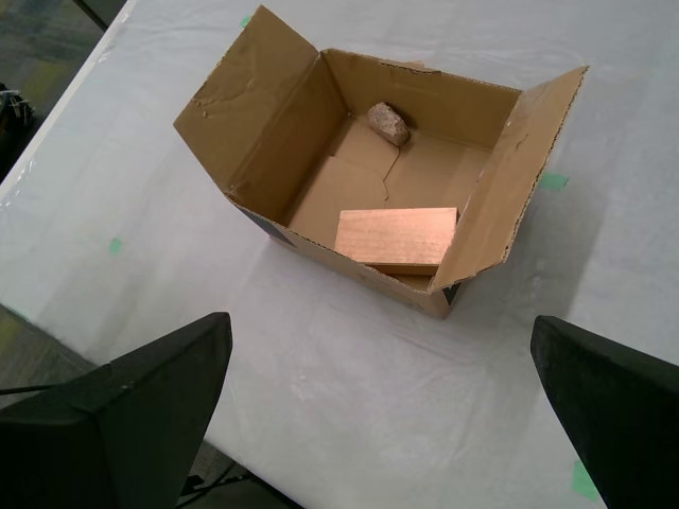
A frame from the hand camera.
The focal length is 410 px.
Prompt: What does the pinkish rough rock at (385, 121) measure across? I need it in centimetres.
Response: 3.2

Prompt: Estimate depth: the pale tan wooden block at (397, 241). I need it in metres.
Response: 0.415

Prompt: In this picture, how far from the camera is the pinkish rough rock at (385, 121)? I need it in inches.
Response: 18.9

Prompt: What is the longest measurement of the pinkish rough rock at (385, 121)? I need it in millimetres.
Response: 61

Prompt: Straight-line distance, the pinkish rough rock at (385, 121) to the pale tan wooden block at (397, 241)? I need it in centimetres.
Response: 15.9

